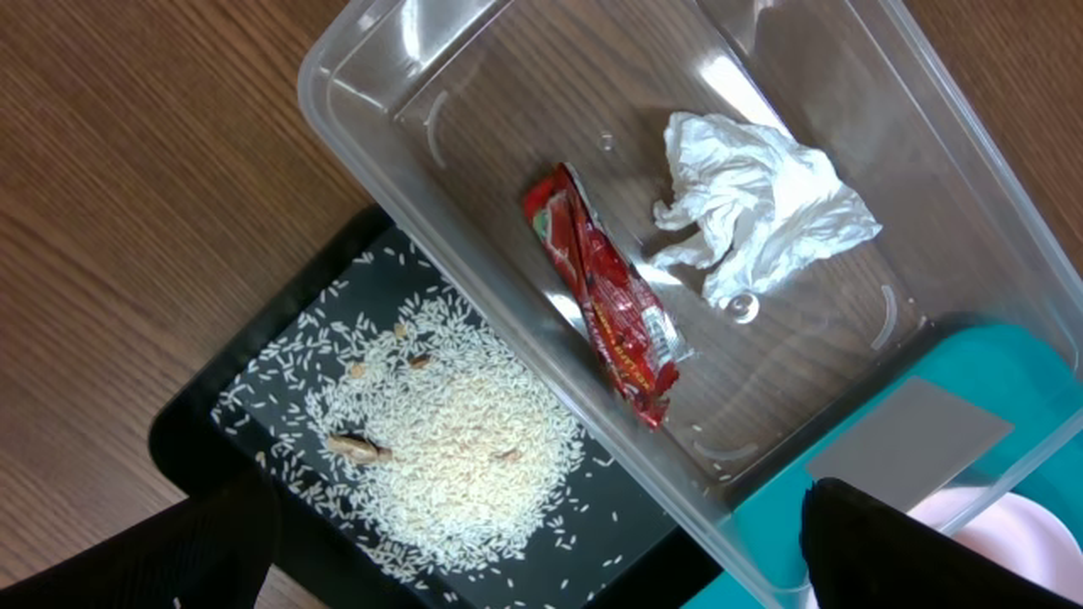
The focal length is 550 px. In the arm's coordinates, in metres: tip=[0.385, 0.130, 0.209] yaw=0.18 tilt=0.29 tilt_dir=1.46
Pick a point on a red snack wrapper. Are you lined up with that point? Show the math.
Red snack wrapper: at (633, 335)
Going straight down, the gripper lands at: (517, 336)
Gap right in the picture ≈ 0.062 m
Gap up in the picture ≈ -0.015 m
Picture right, in the arm's axes = (cos(yaw), sin(yaw)) = (cos(0.18), sin(0.18)) = (0.984, 0.179)
Picture up, in the arm's axes = (-sin(yaw), cos(yaw)) = (-0.179, 0.984)
Move = gap right * picture right + gap up * picture up = 0.062 * (0.984, 0.179) + (-0.015) * (-0.179, 0.984) = (0.064, -0.004) m
Goal = tip + move = (0.385, 0.130) + (0.064, -0.004) = (0.449, 0.126) m
Distance to move = sqrt(0.064^2 + (-0.004)^2) = 0.064 m
Lined up (within 0.02 m)? 0.064 >= 0.02, so no
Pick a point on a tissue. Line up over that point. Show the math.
Tissue: at (775, 212)
Going straight down, the gripper lands at: (517, 336)
Gap right in the picture ≈ 0.117 m
Gap up in the picture ≈ 0.048 m
Picture right, in the arm's axes = (cos(yaw), sin(yaw)) = (cos(0.18), sin(0.18)) = (0.984, 0.179)
Picture up, in the arm's axes = (-sin(yaw), cos(yaw)) = (-0.179, 0.984)
Move = gap right * picture right + gap up * picture up = 0.117 * (0.984, 0.179) + 0.048 * (-0.179, 0.984) = (0.107, 0.068) m
Goal = tip + move = (0.385, 0.130) + (0.107, 0.068) = (0.492, 0.198) m
Distance to move = sqrt(0.107^2 + 0.068^2) = 0.127 m
Lined up to begin with (within 0.02 m)? 0.127 >= 0.02, so no
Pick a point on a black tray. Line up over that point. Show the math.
Black tray: at (667, 569)
Going straight down, the gripper lands at: (517, 336)
Gap right in the picture ≈ 0.094 m
Gap up in the picture ≈ -0.165 m
Picture right, in the arm's axes = (cos(yaw), sin(yaw)) = (cos(0.18), sin(0.18)) = (0.984, 0.179)
Picture up, in the arm's axes = (-sin(yaw), cos(yaw)) = (-0.179, 0.984)
Move = gap right * picture right + gap up * picture up = 0.094 * (0.984, 0.179) + (-0.165) * (-0.179, 0.984) = (0.122, -0.146) m
Goal = tip + move = (0.385, 0.130) + (0.122, -0.146) = (0.507, -0.016) m
Distance to move = sqrt(0.122^2 + (-0.146)^2) = 0.190 m
Lined up to begin with (within 0.02 m)? 0.190 >= 0.02, so no
